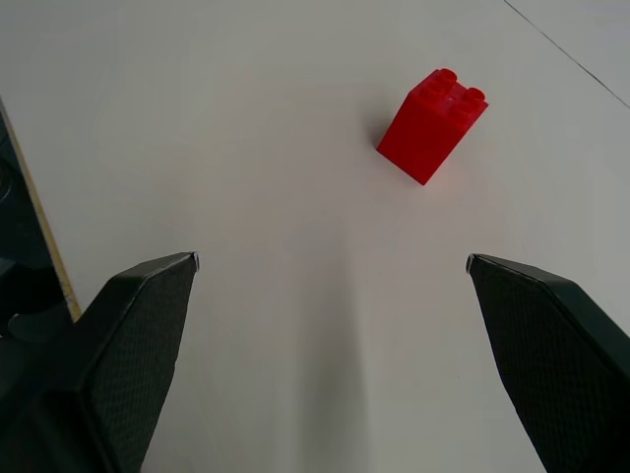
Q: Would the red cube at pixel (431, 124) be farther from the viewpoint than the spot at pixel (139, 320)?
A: yes
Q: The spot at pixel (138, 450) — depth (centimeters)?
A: 6.6
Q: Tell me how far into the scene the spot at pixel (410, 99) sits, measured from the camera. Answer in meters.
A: 0.177
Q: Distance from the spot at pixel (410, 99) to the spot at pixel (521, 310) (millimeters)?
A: 127
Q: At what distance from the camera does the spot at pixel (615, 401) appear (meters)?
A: 0.056
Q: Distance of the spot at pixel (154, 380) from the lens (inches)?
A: 2.9
